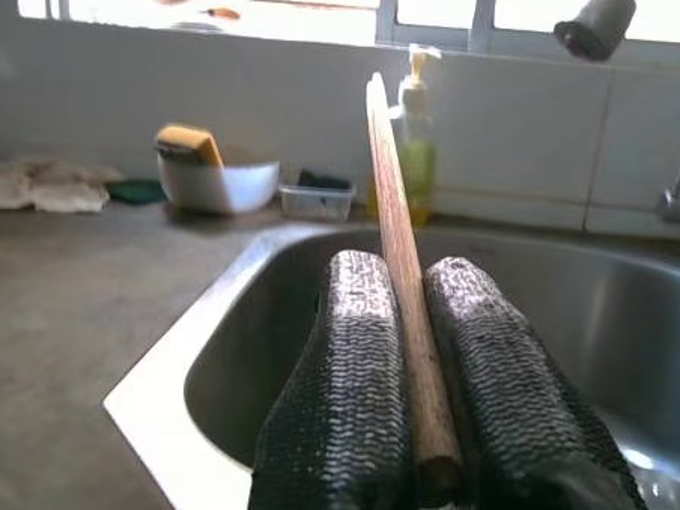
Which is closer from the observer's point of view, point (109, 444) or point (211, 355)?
point (109, 444)

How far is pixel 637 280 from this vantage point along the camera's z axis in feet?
2.032

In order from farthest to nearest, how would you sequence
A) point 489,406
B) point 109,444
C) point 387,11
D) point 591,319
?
point 387,11, point 591,319, point 109,444, point 489,406

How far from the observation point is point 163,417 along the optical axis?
0.981 feet

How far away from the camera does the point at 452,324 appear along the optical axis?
0.081 meters

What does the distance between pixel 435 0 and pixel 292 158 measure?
0.274 metres

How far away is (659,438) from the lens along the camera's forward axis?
0.585 m

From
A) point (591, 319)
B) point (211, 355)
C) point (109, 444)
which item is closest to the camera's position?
point (109, 444)

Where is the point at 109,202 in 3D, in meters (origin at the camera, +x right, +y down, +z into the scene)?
(-0.253, -0.059, 0.671)

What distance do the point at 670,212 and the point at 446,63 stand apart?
28.4 centimetres

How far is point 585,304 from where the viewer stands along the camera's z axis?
25.47 inches

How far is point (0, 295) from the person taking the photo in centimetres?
42.1

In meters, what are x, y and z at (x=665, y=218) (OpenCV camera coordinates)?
(0.320, -0.036, 0.589)

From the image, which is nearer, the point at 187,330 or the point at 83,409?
the point at 83,409

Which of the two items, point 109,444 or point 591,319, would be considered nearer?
point 109,444

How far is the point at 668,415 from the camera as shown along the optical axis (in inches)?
23.10

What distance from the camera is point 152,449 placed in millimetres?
276

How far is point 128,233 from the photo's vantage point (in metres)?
0.569

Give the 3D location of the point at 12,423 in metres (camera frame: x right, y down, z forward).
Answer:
(-0.151, 0.078, 0.287)

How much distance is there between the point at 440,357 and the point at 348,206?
1.903 ft

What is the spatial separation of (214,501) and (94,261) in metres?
0.307

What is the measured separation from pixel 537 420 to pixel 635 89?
699 mm

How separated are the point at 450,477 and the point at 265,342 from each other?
45.5 cm
